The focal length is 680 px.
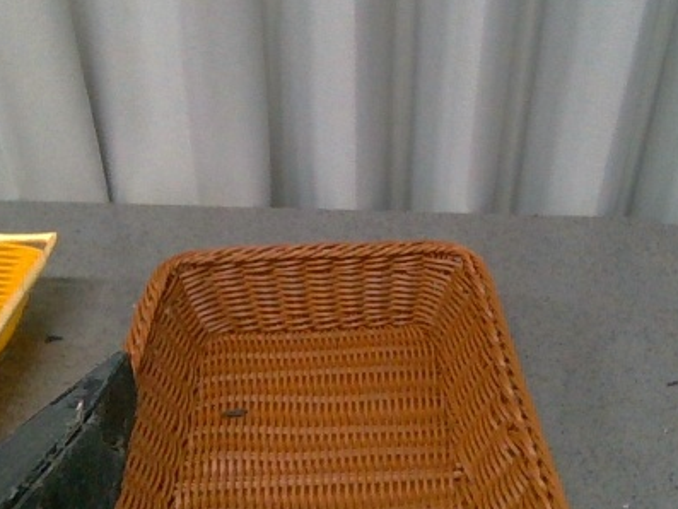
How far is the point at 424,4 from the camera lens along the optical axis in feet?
2.042

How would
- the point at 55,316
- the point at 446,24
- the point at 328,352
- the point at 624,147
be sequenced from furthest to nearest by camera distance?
the point at 624,147, the point at 446,24, the point at 55,316, the point at 328,352

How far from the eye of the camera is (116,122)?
676mm

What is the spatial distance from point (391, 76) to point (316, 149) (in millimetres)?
105

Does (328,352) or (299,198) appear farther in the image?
(299,198)

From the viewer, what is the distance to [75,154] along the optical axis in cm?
69.0

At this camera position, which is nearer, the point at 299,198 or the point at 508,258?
the point at 508,258

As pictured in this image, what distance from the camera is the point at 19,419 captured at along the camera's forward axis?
47.4cm

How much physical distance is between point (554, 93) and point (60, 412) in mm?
654

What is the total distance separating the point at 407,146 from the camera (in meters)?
0.707

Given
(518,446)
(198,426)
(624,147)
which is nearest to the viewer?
(518,446)

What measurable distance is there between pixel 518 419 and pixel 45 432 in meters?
0.332

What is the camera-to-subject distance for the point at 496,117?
2.195 ft

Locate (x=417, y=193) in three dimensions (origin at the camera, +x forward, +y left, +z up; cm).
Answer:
(72.8, -8.4, 6.6)

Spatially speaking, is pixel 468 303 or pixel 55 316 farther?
pixel 55 316

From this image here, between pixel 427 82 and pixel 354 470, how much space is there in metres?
0.393

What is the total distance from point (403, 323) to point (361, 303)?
0.124 feet

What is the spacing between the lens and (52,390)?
19.57 inches

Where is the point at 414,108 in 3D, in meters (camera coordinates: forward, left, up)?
(0.683, -0.076, 0.149)

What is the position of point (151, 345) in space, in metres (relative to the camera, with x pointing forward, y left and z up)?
(0.443, 0.121, -0.059)

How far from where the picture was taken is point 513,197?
732 mm

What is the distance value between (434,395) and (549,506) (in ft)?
0.487

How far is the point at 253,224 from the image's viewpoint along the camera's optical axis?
0.694 m
